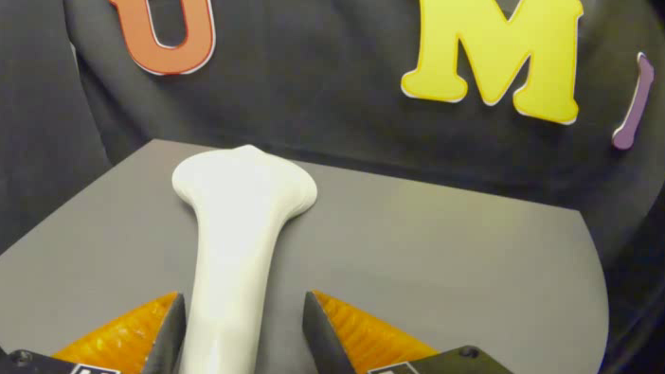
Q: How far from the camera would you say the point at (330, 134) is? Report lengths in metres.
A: 0.588 m
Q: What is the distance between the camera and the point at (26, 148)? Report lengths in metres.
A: 0.453 m
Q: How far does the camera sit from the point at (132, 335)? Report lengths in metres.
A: 0.083 m
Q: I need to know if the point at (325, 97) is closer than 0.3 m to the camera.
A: no
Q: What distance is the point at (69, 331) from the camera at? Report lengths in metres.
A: 0.105 m
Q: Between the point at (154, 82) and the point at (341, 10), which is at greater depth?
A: the point at (154, 82)
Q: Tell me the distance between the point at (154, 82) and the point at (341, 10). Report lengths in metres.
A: 0.452 m
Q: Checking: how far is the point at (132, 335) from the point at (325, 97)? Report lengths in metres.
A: 0.524 m
